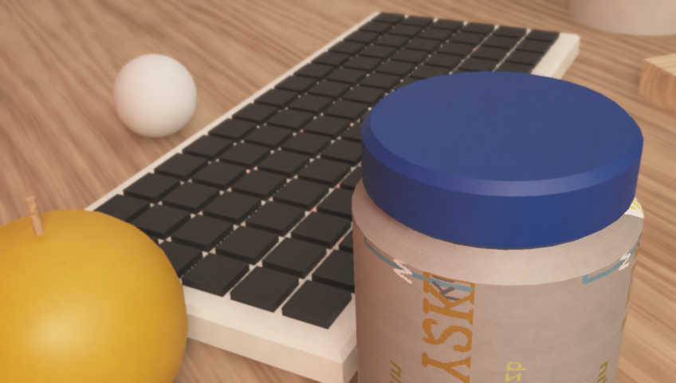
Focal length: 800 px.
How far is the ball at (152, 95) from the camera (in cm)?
37.1
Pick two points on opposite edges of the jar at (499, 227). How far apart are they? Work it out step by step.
Real size ≈ 6.0 cm
Opposite edges: (352, 227), (642, 227)
Size in the image = 642 - 352 = 290 px
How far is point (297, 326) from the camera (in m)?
0.240
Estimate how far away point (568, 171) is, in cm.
14.7
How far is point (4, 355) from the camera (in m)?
0.185
